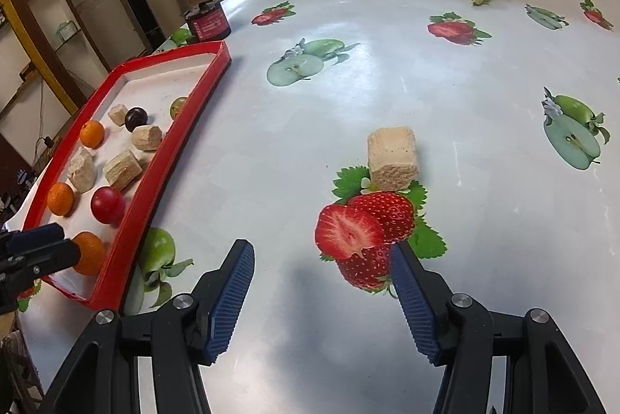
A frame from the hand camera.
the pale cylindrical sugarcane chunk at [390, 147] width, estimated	1.1 inches
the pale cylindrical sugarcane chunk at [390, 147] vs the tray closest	the pale cylindrical sugarcane chunk
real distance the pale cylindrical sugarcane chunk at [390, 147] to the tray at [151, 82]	13.1 inches
